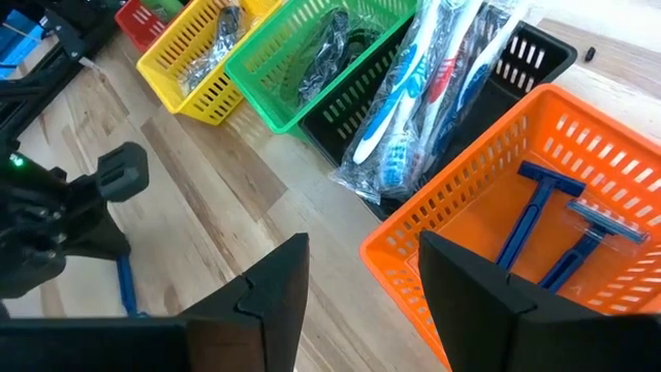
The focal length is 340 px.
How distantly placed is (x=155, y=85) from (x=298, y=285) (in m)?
0.337

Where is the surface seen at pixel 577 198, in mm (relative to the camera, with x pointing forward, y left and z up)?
(214, -155, -8)

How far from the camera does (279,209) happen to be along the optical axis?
304 millimetres

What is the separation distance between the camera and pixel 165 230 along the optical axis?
1.131 feet

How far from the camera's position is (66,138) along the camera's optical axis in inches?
18.64

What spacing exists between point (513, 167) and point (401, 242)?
0.098 meters

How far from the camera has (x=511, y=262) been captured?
0.682 ft

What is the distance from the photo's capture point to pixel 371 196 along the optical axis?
0.704 ft

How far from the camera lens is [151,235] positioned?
351 mm

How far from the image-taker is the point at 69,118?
48.9 cm

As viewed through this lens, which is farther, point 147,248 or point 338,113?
point 147,248

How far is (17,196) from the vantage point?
248mm

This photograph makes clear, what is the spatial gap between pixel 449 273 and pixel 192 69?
37.5 cm

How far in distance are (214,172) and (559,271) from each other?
1.009ft

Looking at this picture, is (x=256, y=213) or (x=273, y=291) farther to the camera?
(x=256, y=213)

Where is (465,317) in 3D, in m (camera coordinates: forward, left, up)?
(0.076, -0.029, -0.030)

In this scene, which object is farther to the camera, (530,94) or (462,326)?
(530,94)

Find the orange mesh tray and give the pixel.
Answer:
[485, 202]
